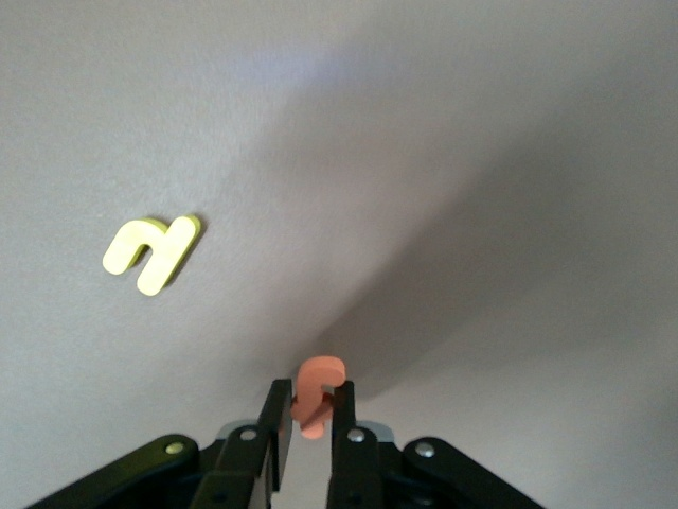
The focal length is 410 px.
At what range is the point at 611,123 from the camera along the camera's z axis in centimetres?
14.9

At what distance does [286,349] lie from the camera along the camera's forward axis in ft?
0.552

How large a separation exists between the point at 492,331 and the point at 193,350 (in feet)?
0.402

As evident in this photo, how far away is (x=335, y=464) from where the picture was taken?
0.103 metres

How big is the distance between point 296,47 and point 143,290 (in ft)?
0.342

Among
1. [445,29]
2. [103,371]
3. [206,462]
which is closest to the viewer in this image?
[206,462]

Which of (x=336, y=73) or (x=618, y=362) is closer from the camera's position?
(x=336, y=73)

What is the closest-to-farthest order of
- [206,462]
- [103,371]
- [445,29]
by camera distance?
1. [206,462]
2. [445,29]
3. [103,371]

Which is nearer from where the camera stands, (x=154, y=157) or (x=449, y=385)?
(x=154, y=157)

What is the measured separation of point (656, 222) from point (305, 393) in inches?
5.89

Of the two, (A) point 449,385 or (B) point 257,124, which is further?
(A) point 449,385

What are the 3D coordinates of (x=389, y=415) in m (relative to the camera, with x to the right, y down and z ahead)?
(0.020, 0.068, 0.175)

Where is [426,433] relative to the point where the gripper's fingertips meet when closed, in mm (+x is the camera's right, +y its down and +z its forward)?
(48, 17, 14)

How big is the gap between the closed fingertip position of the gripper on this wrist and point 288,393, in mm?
18

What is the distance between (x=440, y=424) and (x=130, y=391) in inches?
5.22

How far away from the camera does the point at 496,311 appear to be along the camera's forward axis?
16.5 cm

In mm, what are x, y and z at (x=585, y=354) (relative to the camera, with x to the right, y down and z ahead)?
(102, 41, 170)

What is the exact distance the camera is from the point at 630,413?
0.578ft

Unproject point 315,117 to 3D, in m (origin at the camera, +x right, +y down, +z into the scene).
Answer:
(-0.010, -0.050, 0.148)

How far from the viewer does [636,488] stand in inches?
7.28

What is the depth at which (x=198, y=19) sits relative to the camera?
0.141m

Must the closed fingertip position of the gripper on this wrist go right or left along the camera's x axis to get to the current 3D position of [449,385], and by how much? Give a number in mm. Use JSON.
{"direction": "right", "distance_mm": 56}

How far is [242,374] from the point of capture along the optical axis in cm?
17.0

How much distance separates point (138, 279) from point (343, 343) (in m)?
0.085

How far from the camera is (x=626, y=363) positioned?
0.171 meters

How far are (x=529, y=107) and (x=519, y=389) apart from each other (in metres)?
0.114

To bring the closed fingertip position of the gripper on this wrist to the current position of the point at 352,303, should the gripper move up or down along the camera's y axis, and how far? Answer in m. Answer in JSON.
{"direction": "up", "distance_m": 0.041}
